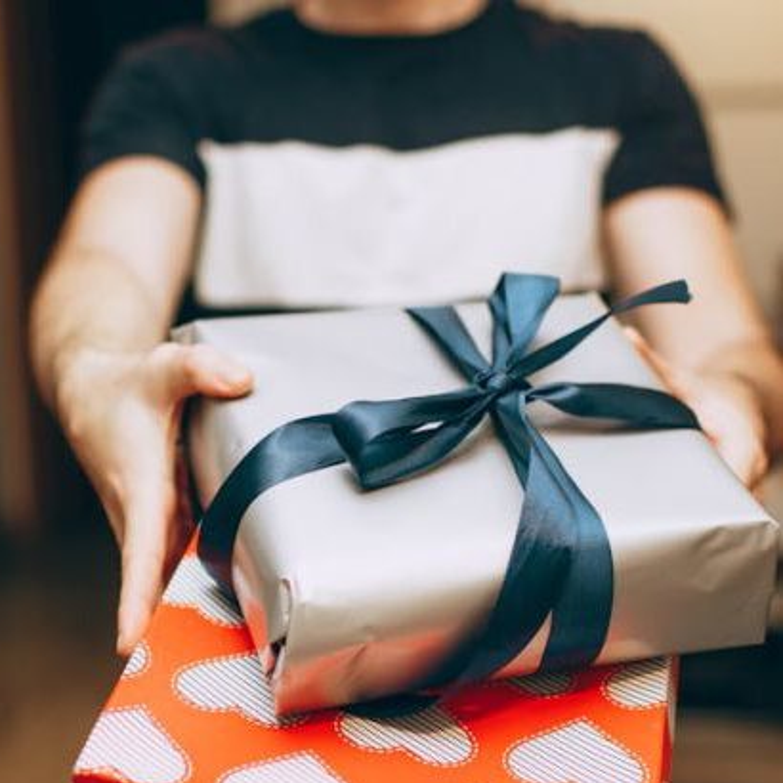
**Give me the direct distance from the silver wrapped gift box at pixel (463, 512) to the box lid at pixel (394, 774).
[a] 4.6 centimeters
[b] 6.9 centimeters
[c] 14.9 centimeters
[d] 10.1 centimeters**
[c]

**length the silver wrapped gift box at pixel (463, 512) please
[a] 32.6 centimeters
[b] 19.2 centimeters**
[a]

